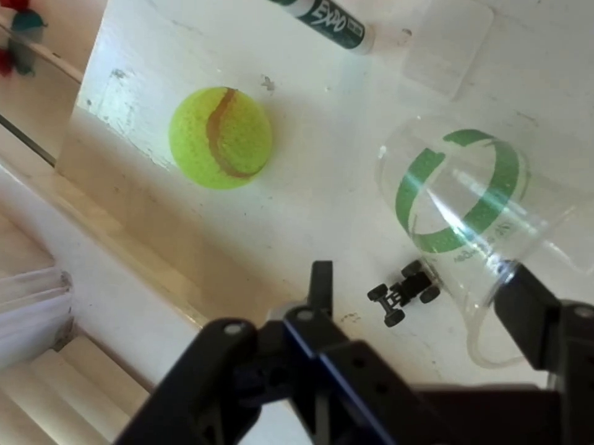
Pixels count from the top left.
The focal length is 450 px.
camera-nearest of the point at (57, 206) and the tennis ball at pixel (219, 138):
the tennis ball at pixel (219, 138)
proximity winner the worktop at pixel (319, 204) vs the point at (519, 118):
the point at (519, 118)
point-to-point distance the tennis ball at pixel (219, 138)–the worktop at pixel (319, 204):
0.079 m
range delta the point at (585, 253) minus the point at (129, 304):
-0.058 m
